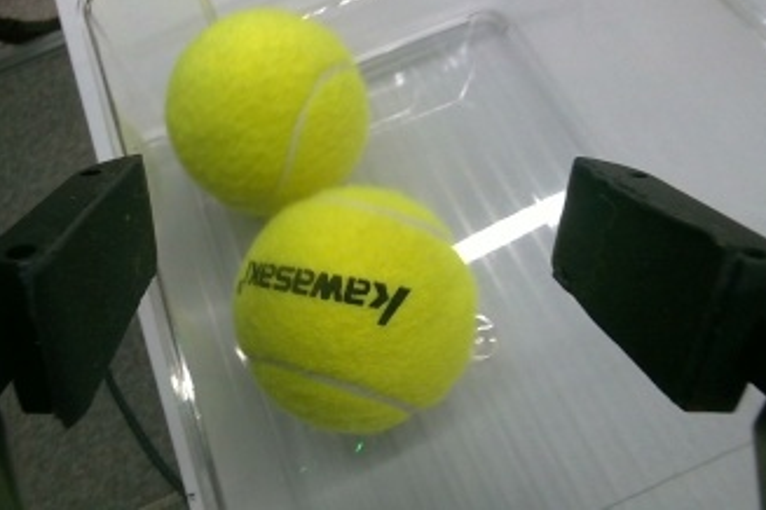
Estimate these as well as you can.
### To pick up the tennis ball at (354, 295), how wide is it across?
61 mm

